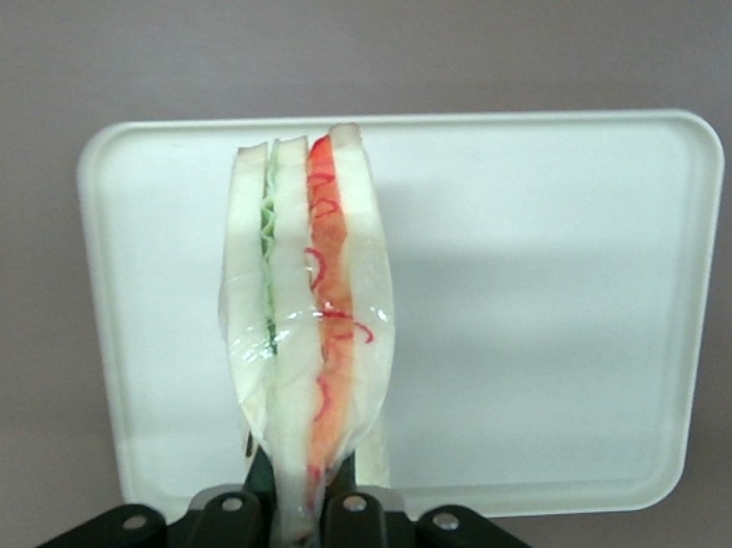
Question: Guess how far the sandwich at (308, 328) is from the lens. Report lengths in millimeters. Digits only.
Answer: 140

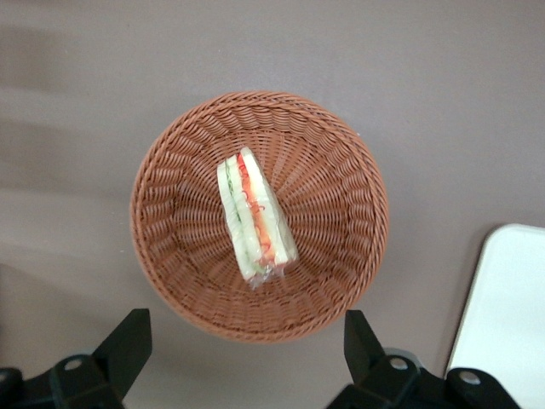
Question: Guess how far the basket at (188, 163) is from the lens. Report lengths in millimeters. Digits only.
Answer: 402

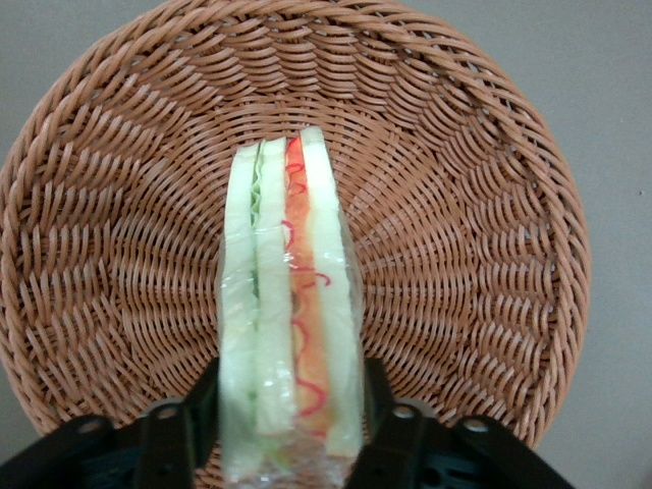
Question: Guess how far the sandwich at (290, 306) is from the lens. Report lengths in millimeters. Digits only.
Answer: 144

